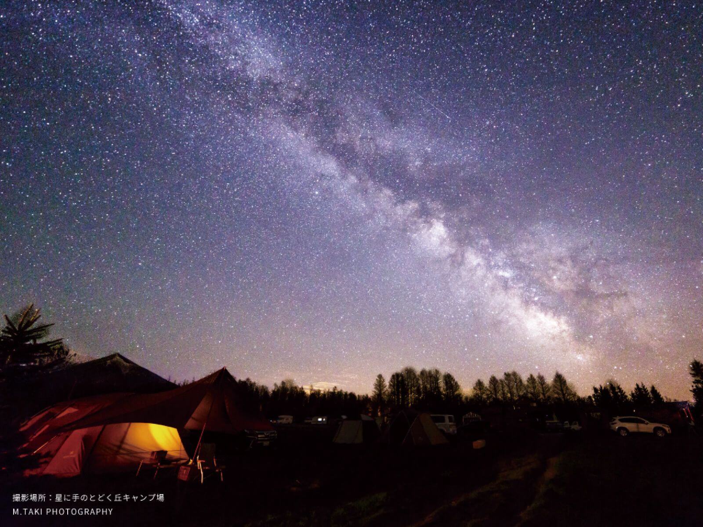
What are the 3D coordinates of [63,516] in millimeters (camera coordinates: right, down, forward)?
(-6891, 6060, 7453)

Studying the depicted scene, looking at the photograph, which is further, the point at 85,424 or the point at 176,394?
the point at 176,394

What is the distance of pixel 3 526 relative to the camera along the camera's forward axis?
271 inches

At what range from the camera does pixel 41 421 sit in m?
13.5

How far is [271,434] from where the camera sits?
21.8 metres

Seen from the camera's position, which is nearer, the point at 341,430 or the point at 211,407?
the point at 211,407

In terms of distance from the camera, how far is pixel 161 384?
2655 centimetres

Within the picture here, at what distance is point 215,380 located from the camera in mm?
10141

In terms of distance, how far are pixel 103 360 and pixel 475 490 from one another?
2792cm

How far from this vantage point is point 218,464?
42.2 feet

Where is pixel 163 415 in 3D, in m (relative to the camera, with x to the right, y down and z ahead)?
(-5.29, 4.29, 8.78)

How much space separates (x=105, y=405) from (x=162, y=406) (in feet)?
17.0

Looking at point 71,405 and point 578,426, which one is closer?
point 71,405

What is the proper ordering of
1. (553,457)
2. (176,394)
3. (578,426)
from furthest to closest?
(578,426) > (553,457) > (176,394)

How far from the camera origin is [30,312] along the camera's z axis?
1505cm

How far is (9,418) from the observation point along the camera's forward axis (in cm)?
1512

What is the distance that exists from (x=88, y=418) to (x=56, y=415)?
25.9 ft

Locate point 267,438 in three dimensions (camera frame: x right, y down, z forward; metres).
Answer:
(-5.55, 11.65, 20.67)

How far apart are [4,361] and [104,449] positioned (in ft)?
25.9

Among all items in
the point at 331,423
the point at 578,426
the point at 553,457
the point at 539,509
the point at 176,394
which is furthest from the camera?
the point at 331,423

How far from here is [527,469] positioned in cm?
1115

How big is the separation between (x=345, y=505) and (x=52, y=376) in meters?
18.8

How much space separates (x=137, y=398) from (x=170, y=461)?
3490 millimetres
